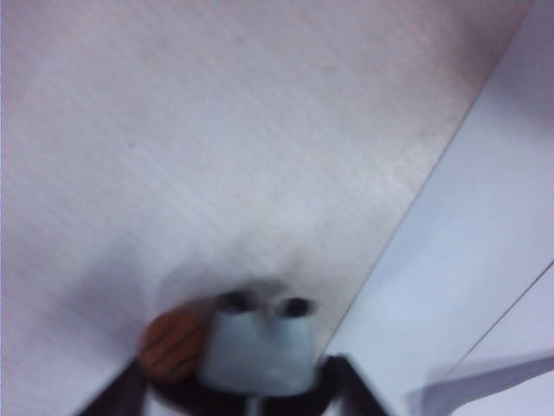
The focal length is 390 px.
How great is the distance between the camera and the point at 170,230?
97 millimetres

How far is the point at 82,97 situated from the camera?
86mm

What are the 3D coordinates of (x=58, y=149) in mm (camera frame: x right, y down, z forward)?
(-49, -13, 88)

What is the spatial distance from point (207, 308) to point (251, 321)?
2.0cm

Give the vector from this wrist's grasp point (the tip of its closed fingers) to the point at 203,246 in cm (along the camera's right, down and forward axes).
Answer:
(-1.1, -2.7, 0.3)

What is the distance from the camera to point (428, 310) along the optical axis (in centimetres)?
11.6

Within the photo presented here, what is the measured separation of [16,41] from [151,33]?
0.027 m

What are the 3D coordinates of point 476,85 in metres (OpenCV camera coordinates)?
(0.049, -0.031, 0.100)

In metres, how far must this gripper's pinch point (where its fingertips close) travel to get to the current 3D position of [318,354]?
0.027

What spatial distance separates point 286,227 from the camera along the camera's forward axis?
10.2cm

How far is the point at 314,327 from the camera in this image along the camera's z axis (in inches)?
4.37

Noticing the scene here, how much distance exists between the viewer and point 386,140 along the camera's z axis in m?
0.100

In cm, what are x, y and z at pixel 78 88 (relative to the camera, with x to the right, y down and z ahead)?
(-4.4, -2.5, 8.5)

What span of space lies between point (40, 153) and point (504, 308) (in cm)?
13.2

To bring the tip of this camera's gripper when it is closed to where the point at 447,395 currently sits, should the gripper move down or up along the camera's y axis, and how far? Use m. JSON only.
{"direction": "down", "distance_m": 0.023}

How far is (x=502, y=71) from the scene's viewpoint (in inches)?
3.94

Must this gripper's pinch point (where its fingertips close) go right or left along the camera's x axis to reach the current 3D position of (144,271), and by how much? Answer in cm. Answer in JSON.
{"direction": "left", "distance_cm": 2.5}

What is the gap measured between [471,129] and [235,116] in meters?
0.061

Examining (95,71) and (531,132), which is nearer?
(95,71)

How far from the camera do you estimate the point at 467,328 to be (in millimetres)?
120

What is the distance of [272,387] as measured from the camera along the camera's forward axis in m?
0.085

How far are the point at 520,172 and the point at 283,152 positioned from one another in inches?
2.62

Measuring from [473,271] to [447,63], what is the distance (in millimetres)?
59
